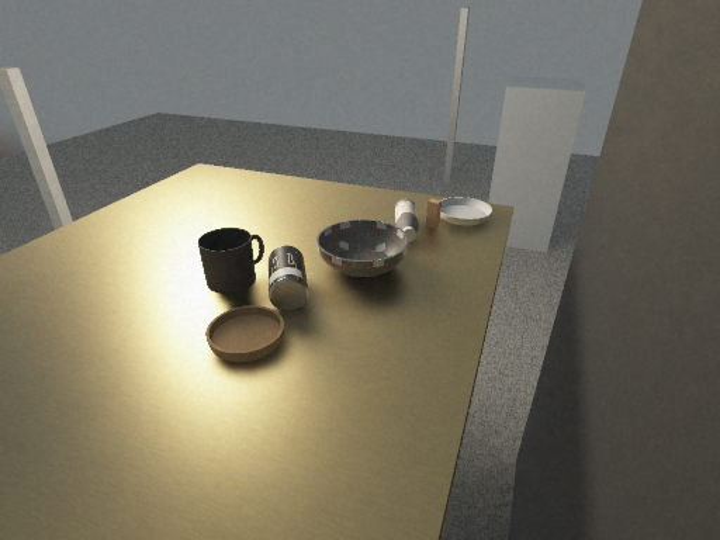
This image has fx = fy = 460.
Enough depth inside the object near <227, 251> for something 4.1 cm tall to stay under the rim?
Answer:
yes
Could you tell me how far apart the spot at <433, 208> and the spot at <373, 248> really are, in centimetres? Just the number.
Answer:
18.3
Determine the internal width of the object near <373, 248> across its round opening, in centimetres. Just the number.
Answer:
16.9
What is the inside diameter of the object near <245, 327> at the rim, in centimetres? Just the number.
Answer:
10.8
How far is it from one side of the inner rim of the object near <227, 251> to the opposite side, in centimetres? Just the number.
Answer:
9.0
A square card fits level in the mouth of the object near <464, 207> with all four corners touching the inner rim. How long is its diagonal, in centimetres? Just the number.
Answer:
12.8
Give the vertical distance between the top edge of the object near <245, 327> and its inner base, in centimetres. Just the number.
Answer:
1.4
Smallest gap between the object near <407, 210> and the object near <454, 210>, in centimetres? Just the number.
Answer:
5.3
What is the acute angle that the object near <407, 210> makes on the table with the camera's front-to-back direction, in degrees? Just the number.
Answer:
2
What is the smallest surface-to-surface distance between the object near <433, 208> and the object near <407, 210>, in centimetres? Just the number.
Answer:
2.1
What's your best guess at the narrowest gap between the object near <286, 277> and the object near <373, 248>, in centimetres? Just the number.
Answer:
3.0
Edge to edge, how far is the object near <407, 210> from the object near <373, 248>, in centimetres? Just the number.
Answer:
3.0
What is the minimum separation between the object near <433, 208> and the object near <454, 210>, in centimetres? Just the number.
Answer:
2.3
